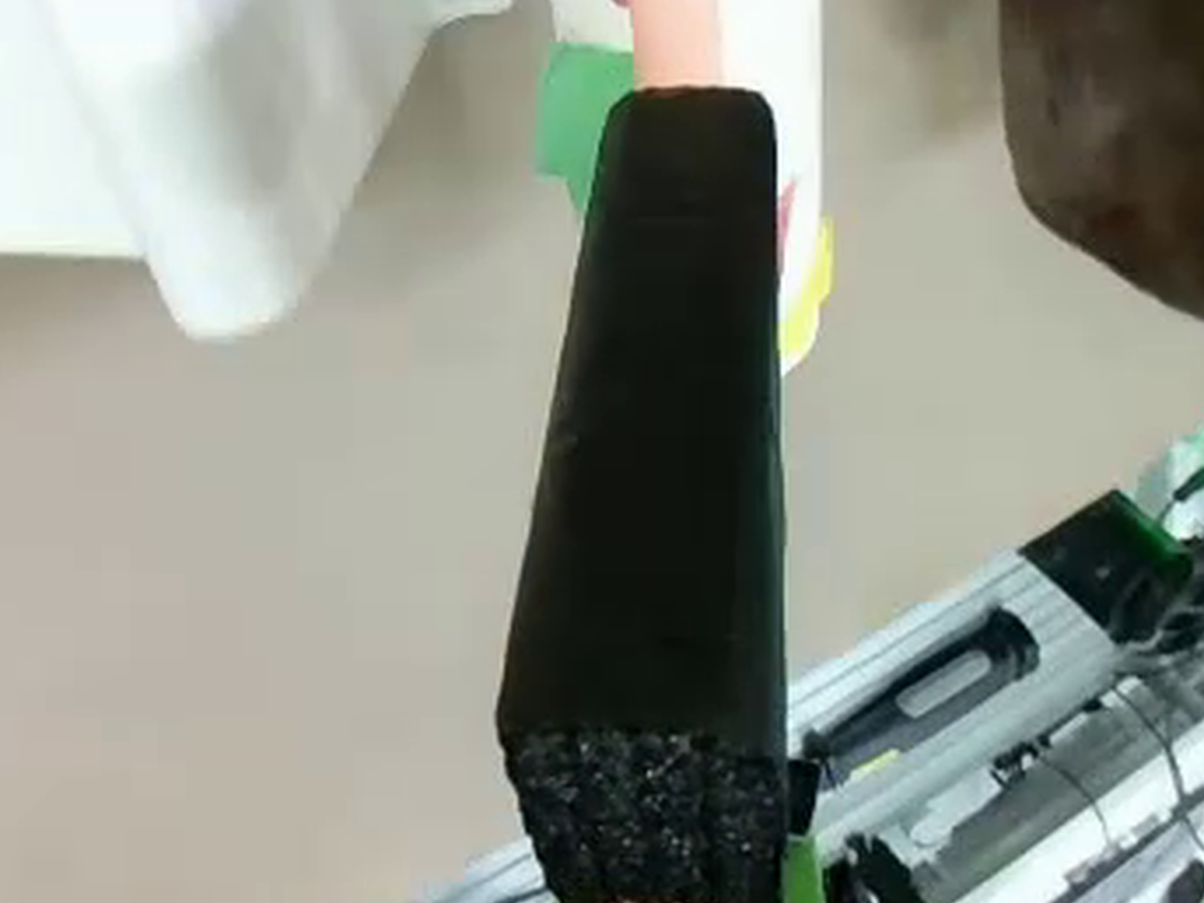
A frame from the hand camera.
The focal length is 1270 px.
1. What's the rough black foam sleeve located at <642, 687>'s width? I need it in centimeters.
Just about 1.8 cm.
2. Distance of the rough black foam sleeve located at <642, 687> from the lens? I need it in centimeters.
Roughly 8.4 cm from the viewpoint.
